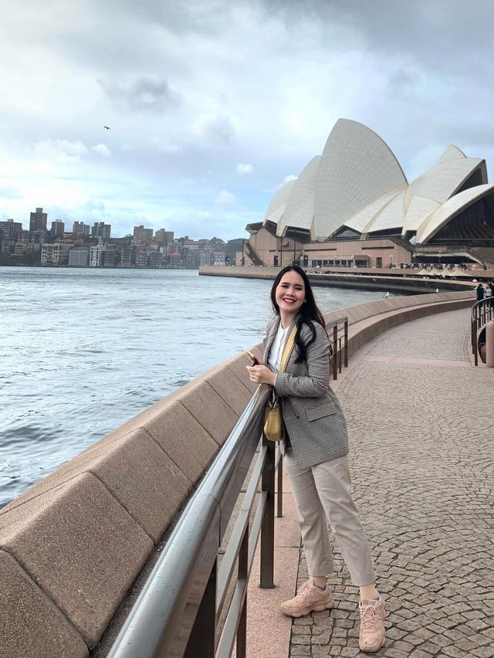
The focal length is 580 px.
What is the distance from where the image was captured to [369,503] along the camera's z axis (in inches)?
143

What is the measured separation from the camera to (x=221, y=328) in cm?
2503

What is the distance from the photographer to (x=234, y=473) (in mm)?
1319

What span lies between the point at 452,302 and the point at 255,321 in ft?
30.6

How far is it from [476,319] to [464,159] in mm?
59103

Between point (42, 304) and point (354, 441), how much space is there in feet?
114

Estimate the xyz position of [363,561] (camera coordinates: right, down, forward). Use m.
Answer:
(0.46, 0.91, 2.27)

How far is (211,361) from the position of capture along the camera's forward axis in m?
15.9

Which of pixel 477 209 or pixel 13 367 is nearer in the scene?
pixel 13 367

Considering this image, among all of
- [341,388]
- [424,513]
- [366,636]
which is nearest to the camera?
[366,636]

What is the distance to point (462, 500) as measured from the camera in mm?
3676

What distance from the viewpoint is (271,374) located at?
7.50 ft

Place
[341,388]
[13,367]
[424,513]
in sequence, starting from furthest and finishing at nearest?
1. [13,367]
2. [341,388]
3. [424,513]

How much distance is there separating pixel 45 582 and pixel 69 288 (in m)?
60.4

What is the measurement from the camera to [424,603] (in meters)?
2.48

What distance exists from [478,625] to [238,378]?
3.45 meters

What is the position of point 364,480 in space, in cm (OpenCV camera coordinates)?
(83, 106, 405)

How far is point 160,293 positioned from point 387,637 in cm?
5387

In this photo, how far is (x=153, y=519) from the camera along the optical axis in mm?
2768

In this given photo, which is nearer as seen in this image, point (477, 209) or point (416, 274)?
point (416, 274)

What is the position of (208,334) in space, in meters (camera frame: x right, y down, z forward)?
(-1.52, 0.20, 22.95)

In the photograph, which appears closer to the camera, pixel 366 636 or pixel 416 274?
pixel 366 636

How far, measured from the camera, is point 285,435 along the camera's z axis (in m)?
2.45
